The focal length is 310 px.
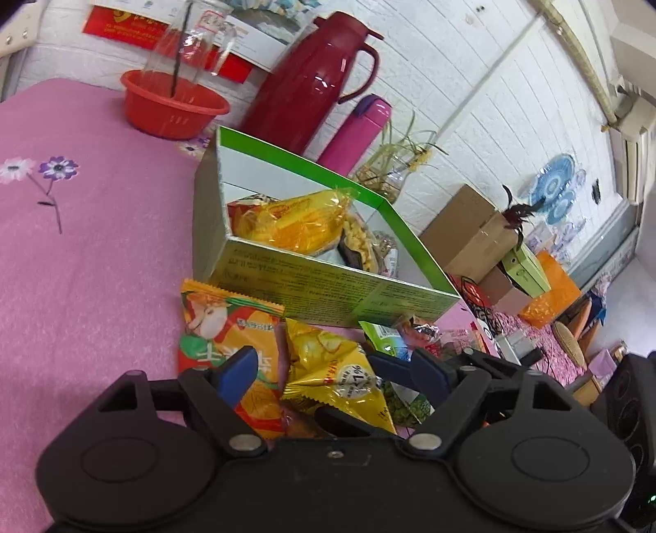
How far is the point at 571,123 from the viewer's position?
752mm

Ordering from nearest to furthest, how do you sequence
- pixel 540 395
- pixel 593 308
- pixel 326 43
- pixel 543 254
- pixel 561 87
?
pixel 540 395 → pixel 326 43 → pixel 561 87 → pixel 543 254 → pixel 593 308

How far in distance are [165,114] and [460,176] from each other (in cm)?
77.8

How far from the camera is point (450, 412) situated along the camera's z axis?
2.70 inches

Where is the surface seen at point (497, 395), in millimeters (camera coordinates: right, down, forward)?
(50, 35, 80)

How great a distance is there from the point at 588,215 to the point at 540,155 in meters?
0.887

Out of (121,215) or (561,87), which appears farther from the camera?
(561,87)

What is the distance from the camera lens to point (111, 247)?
0.184m

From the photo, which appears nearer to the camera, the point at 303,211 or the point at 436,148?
the point at 303,211

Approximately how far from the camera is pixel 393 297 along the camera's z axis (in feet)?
0.892

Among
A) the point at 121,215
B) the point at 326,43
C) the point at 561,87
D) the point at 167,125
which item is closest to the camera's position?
the point at 121,215

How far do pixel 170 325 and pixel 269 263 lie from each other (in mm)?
78

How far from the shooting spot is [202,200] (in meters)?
0.243

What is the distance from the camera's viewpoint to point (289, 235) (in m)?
0.216

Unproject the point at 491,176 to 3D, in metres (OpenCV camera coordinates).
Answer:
(0.498, -0.334, 0.843)

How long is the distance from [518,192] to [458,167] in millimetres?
357

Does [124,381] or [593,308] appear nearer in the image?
[124,381]

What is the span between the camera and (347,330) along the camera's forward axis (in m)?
0.285

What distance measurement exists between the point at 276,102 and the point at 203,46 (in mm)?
157

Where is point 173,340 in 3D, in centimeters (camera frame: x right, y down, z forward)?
(-10.3, 3.8, 17.2)

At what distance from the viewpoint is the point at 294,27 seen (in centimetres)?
39.2

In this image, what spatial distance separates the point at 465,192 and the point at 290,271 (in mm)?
802

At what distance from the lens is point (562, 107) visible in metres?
0.692
